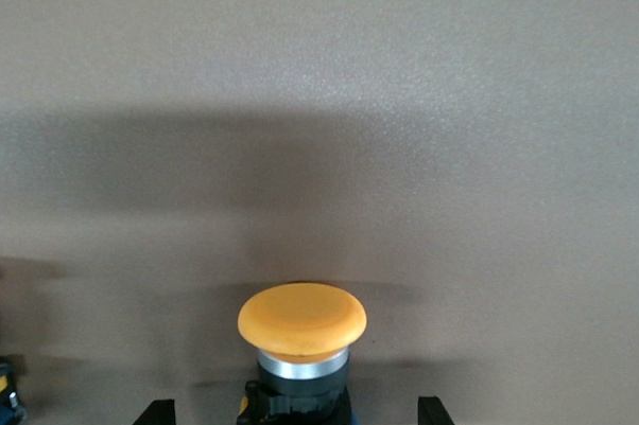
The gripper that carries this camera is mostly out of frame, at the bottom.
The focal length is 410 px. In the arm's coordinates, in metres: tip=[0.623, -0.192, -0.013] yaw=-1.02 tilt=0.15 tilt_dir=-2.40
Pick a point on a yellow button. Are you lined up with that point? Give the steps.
Yellow button: at (296, 320)
Where the gripper would land: (297, 405)
Gap right in the image: about 0.002 m
Gap up in the image: about 0.049 m
Image right, in the arm's axes = (cos(yaw), sin(yaw)) = (cos(-1.02), sin(-1.02)) = (0.523, -0.852)
Image up, in the arm's axes = (-sin(yaw), cos(yaw)) = (0.852, 0.523)
Move = gap right * image right + gap up * image up = 0.002 * (0.523, -0.852) + 0.049 * (0.852, 0.523) = (0.043, 0.024) m
Goal = tip + move = (0.623, -0.192) + (0.043, 0.024) = (0.666, -0.168) m
Distance to move = sqrt(0.043^2 + 0.024^2) = 0.049 m
Lined up (within 0.02 m)? 0.049 >= 0.02, so no
